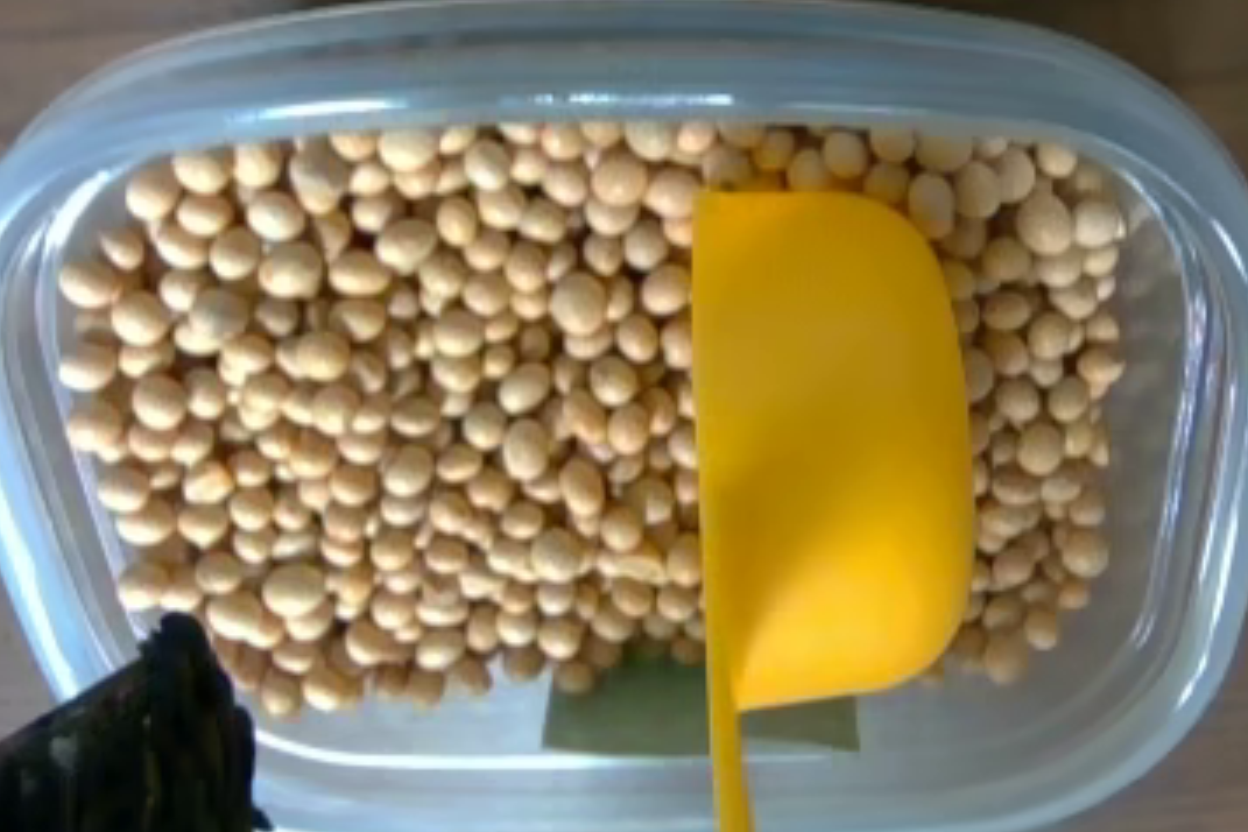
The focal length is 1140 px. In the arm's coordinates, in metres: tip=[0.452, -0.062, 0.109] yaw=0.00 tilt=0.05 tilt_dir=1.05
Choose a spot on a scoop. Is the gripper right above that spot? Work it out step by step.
Scoop: pixel (830, 417)
Going straight down, the gripper lands at: (758, 461)
Offset right in the image ≈ 0.008 m
Offset up in the image ≈ 0.003 m
Image right, in the arm's axes = (cos(yaw), sin(yaw)) = (cos(0.00), sin(0.00)) = (1.000, 0.000)
Image up, in the arm's axes = (-sin(yaw), cos(yaw)) = (0.000, 1.000)
Move = offset right × image right + offset up × image up = 0.008 × (1.000, 0.000) + 0.003 × (0.000, 1.000) = (0.008, 0.003) m
Goal = tip + move = (0.452, -0.062) + (0.008, 0.003) = (0.460, -0.059) m
Length of the move = √(0.008² + 0.003²) = 0.009 m
Lined up (within 0.02 m)? 0.009 < 0.02, so yes
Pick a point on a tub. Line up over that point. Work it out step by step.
Tub: pixel (8, 260)
Going straight down, the gripper lands at: (758, 461)
Offset right in the image ≈ -0.086 m
Offset up in the image ≈ 0.022 m
Image right, in the arm's axes = (cos(yaw), sin(yaw)) = (cos(0.00), sin(0.00)) = (1.000, 0.000)
Image up, in the arm's axes = (-sin(yaw), cos(yaw)) = (0.000, 1.000)
Move = offset right × image right + offset up × image up = -0.086 × (1.000, 0.000) + 0.022 × (0.000, 1.000) = (-0.086, 0.022) m
Goal = tip + move = (0.452, -0.062) + (-0.086, 0.022) = (0.366, -0.040) m
Length of the move = √((-0.086)² + 0.022²) = 0.089 m
Lined up before the move (within 0.02 m)? 0.089 ≥ 0.02, so no
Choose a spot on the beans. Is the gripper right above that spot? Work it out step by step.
Beans: pixel (431, 431)
Going straight down, the gripper lands at: (758, 461)
Offset right in the image ≈ -0.045 m
Offset up in the image ≈ -0.010 m, ignoring height (the point only appears above the landing spot because of the viewpoint)
Image right, in the arm's axes = (cos(yaw), sin(yaw)) = (cos(0.00), sin(0.00)) = (1.000, 0.000)
Image up, in the arm's axes = (-sin(yaw), cos(yaw)) = (0.000, 1.000)
Move = offset right × image right + offset up × image up = -0.045 × (1.000, 0.000) + (-0.010) × (0.000, 1.000) = (-0.045, -0.010) m
Goal = tip + move = (0.452, -0.062) + (-0.045, -0.010) = (0.407, -0.072) m
Length of the move = √((-0.045)² + (-0.010)²) = 0.046 m
Lined up (within 0.02 m)? 0.046 ≥ 0.02, so no
